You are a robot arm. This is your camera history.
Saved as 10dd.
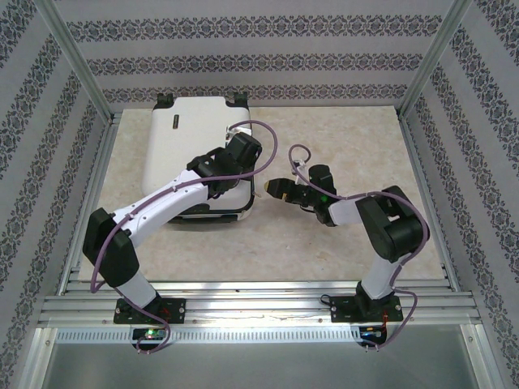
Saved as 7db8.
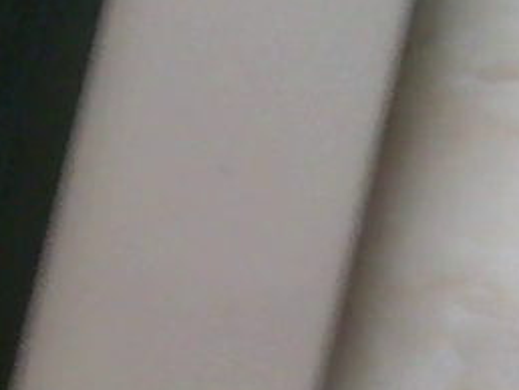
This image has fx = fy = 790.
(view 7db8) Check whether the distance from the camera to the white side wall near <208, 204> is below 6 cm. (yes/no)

No

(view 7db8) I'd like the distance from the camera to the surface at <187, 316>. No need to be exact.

14 cm

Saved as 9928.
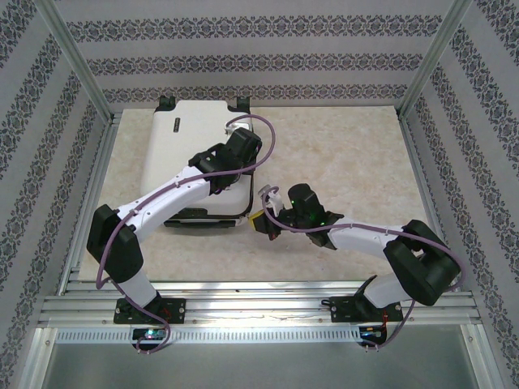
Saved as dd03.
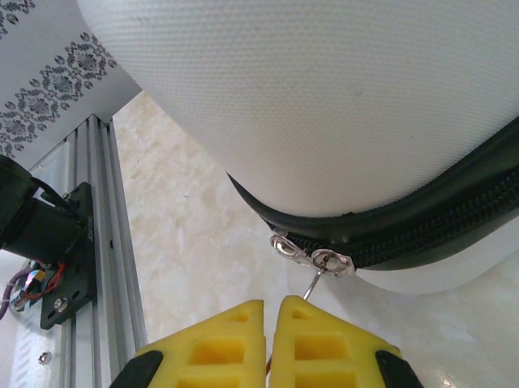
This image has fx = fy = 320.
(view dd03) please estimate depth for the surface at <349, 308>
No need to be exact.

19 cm

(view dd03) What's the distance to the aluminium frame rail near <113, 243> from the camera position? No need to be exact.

35 cm

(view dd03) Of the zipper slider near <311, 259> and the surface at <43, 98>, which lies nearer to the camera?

The zipper slider near <311, 259>

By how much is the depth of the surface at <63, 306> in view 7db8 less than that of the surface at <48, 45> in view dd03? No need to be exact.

38 cm

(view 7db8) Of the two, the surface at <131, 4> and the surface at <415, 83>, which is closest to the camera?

The surface at <131, 4>

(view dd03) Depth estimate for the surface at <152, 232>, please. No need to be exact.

33 cm

